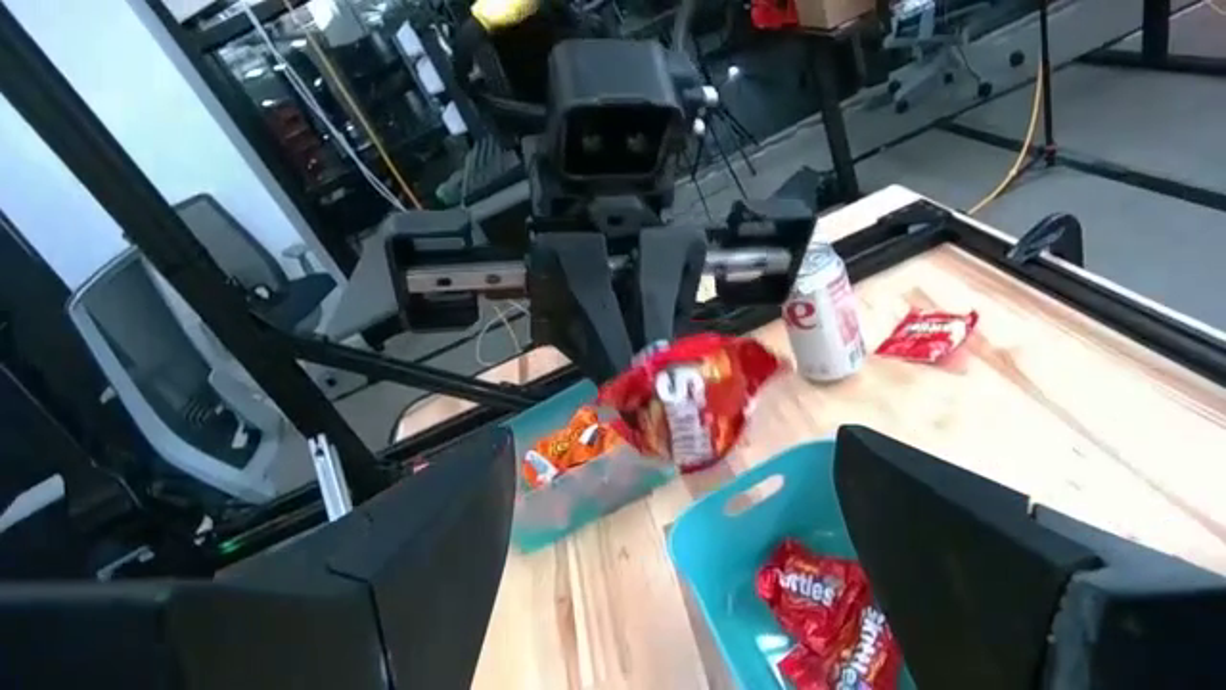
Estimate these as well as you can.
**Give your best guess for how wide the red candy located at (682,393) is. I need it in centimetres. Use a full sentence.**
To fit around the red candy located at (682,393), the fingers should spread 3.9 cm.

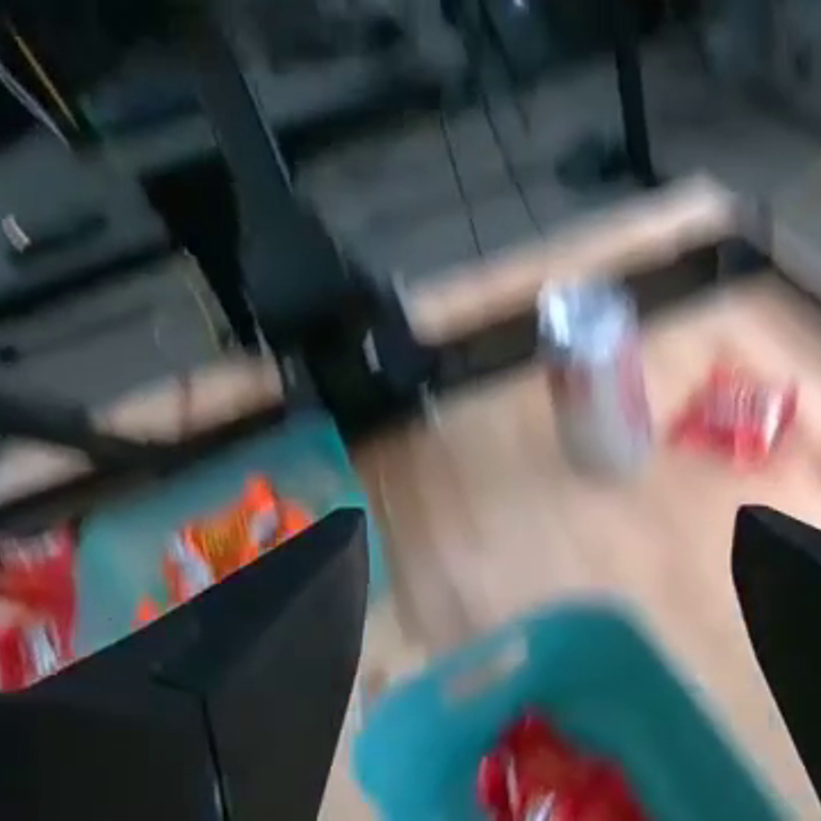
**Give your best guess for how wide the red packet located at (737,413) is. I need it in centimetres. Use a full sentence.**
To fit around the red packet located at (737,413), the fingers should spread 7.2 cm.

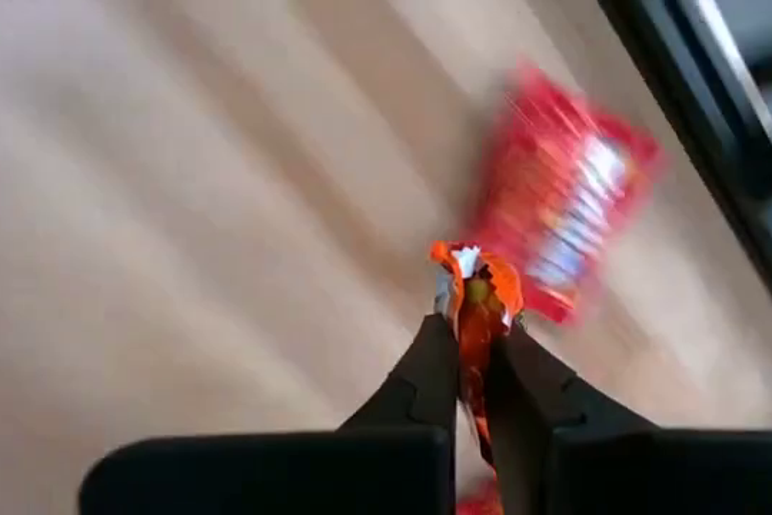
**Give your best guess for how wide the red candy packet located at (572,165) is. I need it in centimetres. Use a full sentence.**
To fit around the red candy packet located at (572,165), the fingers should spread 6.1 cm.

